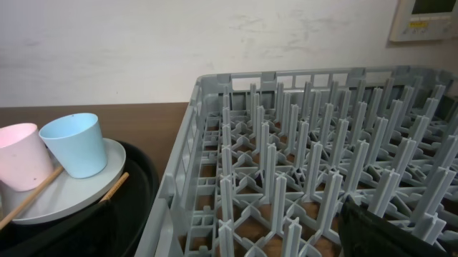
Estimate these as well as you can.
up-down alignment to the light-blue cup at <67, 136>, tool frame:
down by 7.2 cm
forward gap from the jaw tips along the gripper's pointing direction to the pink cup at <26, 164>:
20.2 cm
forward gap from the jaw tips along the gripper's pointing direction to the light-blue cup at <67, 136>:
21.1 cm
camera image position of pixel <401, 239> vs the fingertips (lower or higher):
lower
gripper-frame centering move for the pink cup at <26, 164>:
left by 28.8 cm, down by 11.3 cm
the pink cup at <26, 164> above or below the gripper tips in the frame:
above
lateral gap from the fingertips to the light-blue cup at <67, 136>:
left by 22.2 cm
